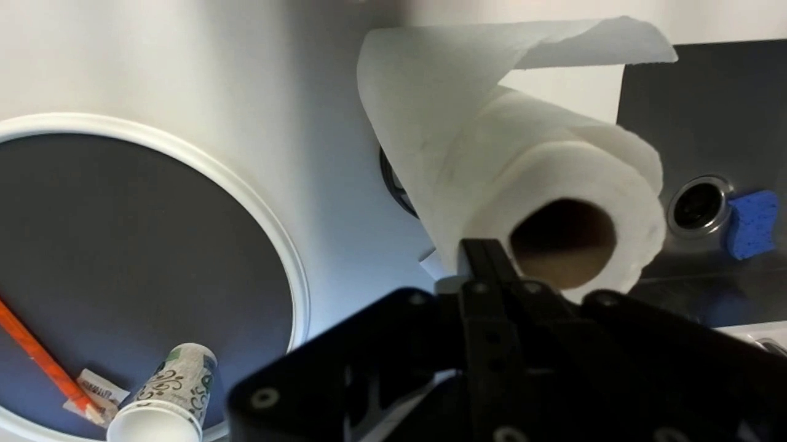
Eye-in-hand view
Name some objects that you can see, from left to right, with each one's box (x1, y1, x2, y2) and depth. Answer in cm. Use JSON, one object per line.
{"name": "orange stick", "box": [0, 299, 103, 424], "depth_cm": 51.9}
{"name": "round gray tray", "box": [0, 134, 293, 440], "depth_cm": 50.8}
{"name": "small paper packet", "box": [63, 369, 130, 428], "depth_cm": 56.8}
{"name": "patterned paper cup", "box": [107, 343, 217, 442], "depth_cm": 45.9}
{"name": "metal sink", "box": [618, 41, 787, 327], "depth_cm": 74.7}
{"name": "blue sponge", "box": [726, 190, 778, 260], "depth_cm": 81.4}

